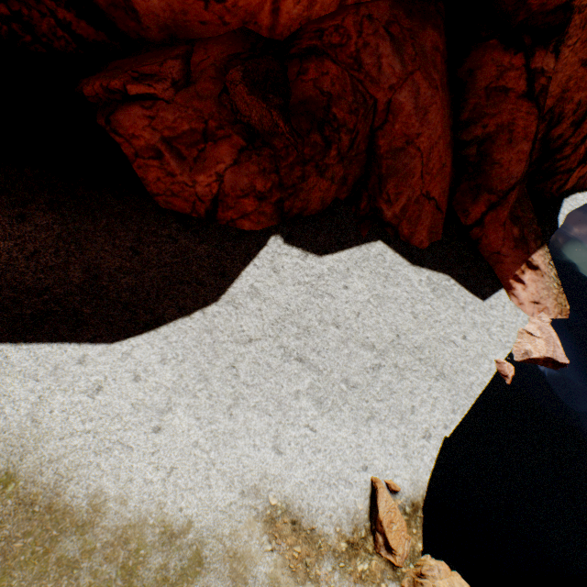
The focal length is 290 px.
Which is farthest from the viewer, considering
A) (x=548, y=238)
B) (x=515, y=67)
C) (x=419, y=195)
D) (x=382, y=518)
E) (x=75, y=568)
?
(x=548, y=238)

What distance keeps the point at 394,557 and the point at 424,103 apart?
1272 centimetres

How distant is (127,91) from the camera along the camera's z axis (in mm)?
7695

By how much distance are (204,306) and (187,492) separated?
400 centimetres

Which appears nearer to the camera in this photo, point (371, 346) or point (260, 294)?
point (260, 294)

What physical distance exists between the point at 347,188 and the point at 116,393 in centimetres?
869

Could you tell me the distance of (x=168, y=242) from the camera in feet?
26.0

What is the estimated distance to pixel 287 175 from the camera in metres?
8.34

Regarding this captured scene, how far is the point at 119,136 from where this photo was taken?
806 centimetres

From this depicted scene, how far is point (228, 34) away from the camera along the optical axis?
9188mm

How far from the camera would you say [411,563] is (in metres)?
6.70

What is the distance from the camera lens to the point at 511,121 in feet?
38.8

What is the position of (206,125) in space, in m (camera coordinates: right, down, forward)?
(-2.36, -4.59, 8.00)

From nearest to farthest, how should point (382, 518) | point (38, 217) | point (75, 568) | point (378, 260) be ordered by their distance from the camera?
1. point (75, 568)
2. point (382, 518)
3. point (38, 217)
4. point (378, 260)

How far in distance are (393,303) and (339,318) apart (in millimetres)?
2129

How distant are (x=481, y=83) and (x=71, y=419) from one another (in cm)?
1692

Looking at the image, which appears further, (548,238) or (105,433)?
(548,238)

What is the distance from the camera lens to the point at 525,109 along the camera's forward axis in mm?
11727

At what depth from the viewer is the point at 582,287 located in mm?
14875

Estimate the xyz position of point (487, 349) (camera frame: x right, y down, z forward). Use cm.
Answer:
(708, 206, 1071)

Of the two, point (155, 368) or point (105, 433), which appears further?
point (155, 368)

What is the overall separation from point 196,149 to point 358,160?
5.13 meters

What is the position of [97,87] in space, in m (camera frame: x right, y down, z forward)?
(-5.38, -5.66, 8.06)
